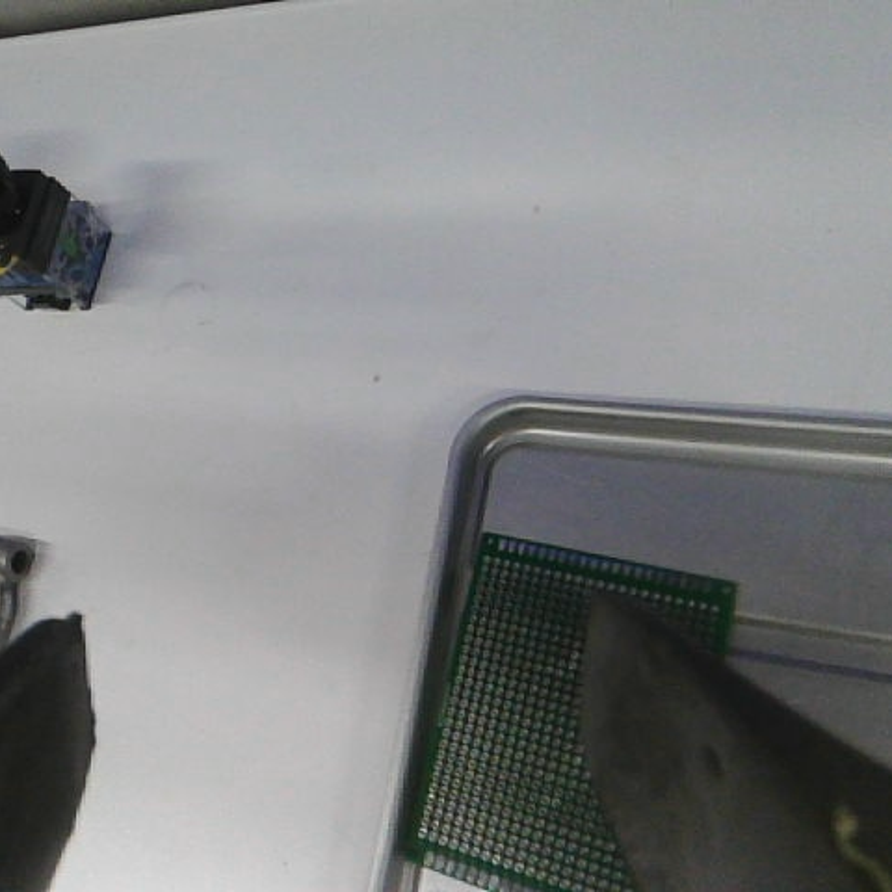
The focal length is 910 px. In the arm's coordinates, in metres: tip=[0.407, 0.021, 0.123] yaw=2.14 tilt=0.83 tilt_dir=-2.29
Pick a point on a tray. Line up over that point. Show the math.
Tray: pixel (788, 506)
Where the gripper would land: (491, 755)
Offset right in the picture ~ 0.075 m
Offset up in the picture ~ 0.051 m
Picture right, in the arm's axes = (cos(yaw), sin(yaw)) = (cos(2.14), sin(2.14)) = (-0.539, 0.842)
Picture up, in the arm's axes = (-sin(yaw), cos(yaw)) = (-0.842, -0.539)
Move = offset right * picture right + offset up * picture up = 0.075 * (-0.539, 0.842) + 0.051 * (-0.842, -0.539) = (-0.083, 0.036) m
Goal = tip + move = (0.407, 0.021) + (-0.083, 0.036) = (0.324, 0.057) m
Distance to move = sqrt((-0.083)**2 + 0.036**2) = 0.090 m
Lined up already (within 0.02 m)? 0.090 >= 0.02, so no
